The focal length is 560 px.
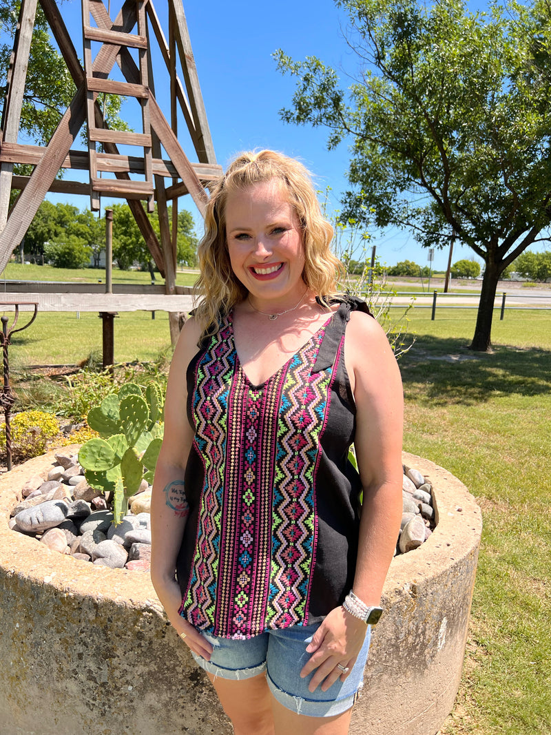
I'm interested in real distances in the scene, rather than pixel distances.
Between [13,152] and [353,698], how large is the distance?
17.3ft

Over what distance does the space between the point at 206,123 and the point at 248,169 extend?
17.4 ft

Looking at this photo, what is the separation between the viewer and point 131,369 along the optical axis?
599 cm

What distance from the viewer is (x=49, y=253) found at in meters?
65.6

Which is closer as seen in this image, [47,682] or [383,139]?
[47,682]

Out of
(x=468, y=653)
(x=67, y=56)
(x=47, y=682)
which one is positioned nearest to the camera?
(x=47, y=682)

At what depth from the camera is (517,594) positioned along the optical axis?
10.7ft

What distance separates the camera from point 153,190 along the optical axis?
5.23 meters

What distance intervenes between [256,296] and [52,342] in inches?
450

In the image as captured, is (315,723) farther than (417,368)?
No

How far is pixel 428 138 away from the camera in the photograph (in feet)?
35.0

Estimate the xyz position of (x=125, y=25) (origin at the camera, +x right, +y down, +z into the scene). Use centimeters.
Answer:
(-153, -348, 565)

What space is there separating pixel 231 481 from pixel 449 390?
780cm

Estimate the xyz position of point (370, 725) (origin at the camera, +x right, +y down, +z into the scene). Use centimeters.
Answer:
(35, 131, 203)

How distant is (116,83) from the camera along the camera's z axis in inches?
201

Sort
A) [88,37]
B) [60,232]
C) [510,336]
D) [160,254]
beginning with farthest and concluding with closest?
[60,232], [510,336], [160,254], [88,37]

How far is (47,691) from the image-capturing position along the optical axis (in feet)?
6.24

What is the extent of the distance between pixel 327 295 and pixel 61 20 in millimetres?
6504

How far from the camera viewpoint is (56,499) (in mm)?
2814

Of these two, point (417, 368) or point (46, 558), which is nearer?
point (46, 558)

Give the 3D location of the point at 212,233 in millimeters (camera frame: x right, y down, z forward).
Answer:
(-179, -380, 1578)

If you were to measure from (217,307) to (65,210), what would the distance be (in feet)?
272

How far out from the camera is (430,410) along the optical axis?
7508 millimetres
